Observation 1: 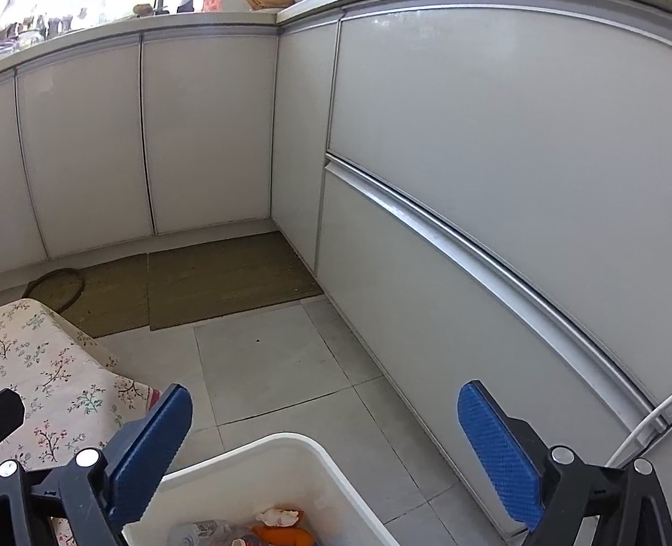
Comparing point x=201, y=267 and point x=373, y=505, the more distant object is point x=201, y=267.
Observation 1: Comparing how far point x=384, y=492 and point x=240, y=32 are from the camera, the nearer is point x=384, y=492.
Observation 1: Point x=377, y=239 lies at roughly 566mm from the camera.
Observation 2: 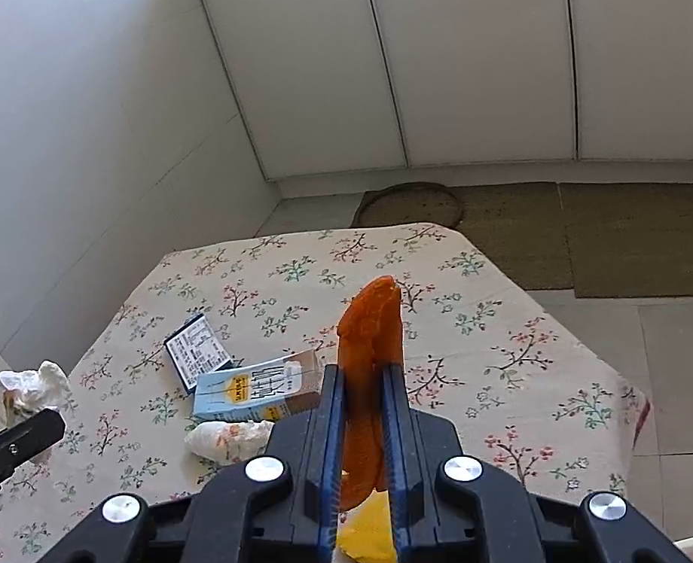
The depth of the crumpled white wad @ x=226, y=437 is 363mm.
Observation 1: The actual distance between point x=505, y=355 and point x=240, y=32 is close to 997mm.
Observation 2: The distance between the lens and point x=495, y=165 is 1029mm.
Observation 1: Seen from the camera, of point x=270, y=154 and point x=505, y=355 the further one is point x=270, y=154.
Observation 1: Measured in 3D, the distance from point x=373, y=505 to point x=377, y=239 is 460mm.
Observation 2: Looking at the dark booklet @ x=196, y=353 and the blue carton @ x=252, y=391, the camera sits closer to the blue carton.
